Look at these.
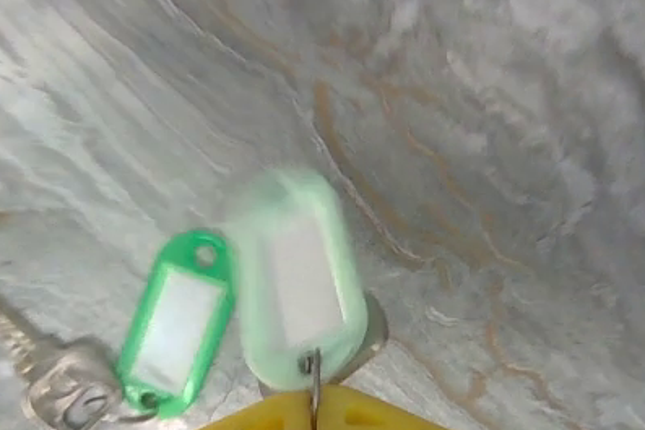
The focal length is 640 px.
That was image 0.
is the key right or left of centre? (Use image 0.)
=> left
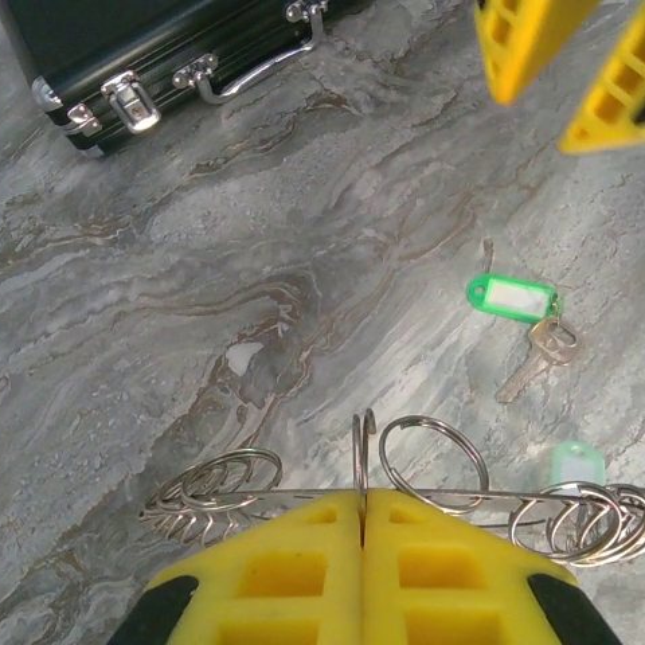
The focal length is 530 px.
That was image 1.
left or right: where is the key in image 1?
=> right
